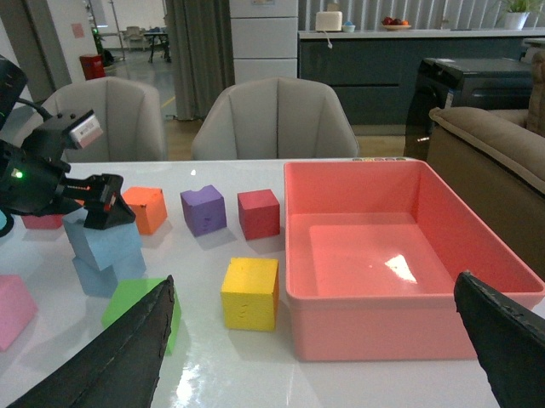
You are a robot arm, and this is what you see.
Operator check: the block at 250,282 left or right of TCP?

left

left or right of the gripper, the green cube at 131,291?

left

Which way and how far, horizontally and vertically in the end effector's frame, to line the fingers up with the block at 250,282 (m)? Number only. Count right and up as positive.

[-0.034, -0.201]

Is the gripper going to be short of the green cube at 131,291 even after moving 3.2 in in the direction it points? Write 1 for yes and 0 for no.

1

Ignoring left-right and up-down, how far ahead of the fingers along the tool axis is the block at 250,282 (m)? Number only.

0.220

